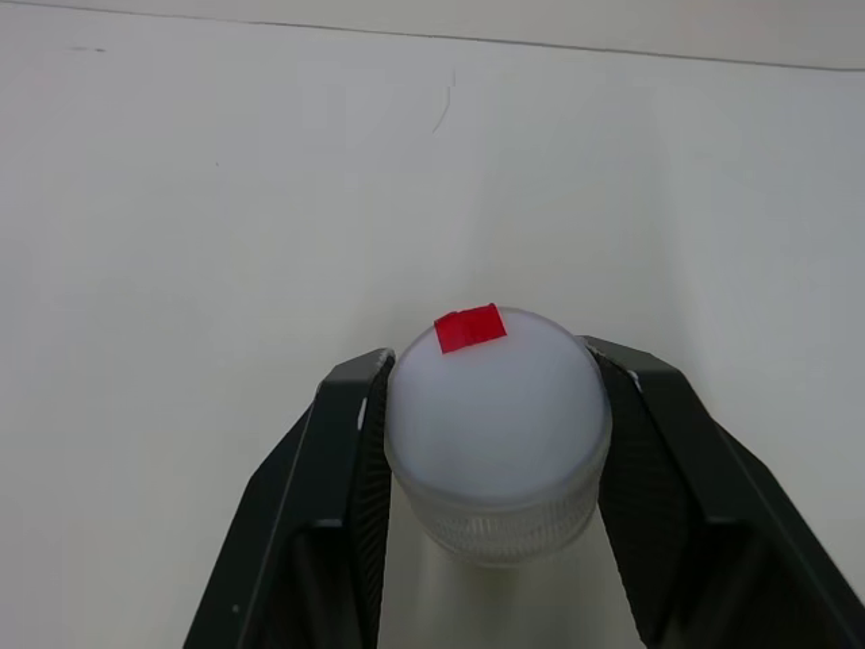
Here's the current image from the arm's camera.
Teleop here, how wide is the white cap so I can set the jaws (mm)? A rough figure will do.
approx. 34 millimeters
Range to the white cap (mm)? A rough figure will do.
approx. 75 millimeters
